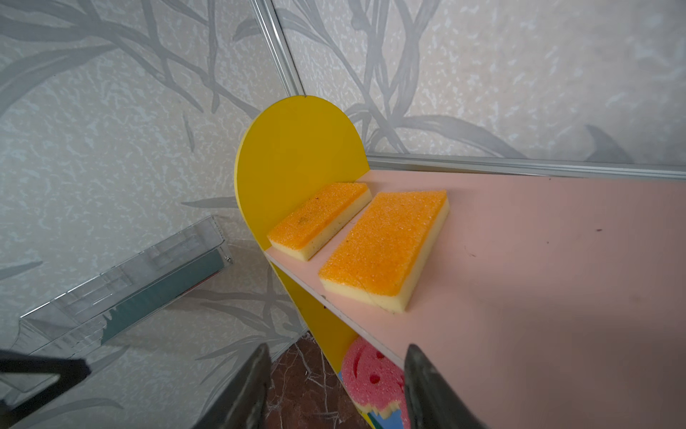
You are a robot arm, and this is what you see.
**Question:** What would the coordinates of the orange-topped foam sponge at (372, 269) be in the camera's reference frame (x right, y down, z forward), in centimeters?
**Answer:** 2.8, 3.5, 17.2

